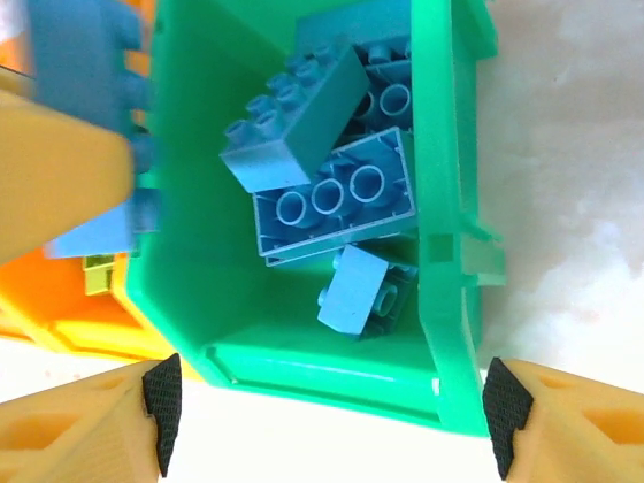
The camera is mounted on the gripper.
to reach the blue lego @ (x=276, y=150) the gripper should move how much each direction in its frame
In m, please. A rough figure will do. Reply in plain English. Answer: The displacement from the fingertips to the blue lego @ (x=276, y=150) in the end-effector frame is 0.02 meters to the left, 0.03 meters up and 0.07 meters forward.
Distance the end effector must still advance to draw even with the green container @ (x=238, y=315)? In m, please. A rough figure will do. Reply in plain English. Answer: The fingertips would draw even with the green container after a forward move of 0.09 meters.
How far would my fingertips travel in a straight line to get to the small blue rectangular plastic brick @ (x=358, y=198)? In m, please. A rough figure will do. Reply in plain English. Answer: The gap from the gripper tips to the small blue rectangular plastic brick @ (x=358, y=198) is around 0.08 meters.
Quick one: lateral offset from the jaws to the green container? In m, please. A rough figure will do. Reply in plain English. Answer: The TCP must translate sideways to align with the green container, by 0.04 meters to the left.
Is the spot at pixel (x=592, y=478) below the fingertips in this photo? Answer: Yes.
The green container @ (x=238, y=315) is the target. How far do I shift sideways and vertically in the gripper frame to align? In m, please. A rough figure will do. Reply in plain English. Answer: To line the gripper up with the green container @ (x=238, y=315) in its own frame, it should move 0.04 meters to the left and 0.05 meters down.
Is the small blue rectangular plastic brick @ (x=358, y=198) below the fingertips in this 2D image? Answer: No.
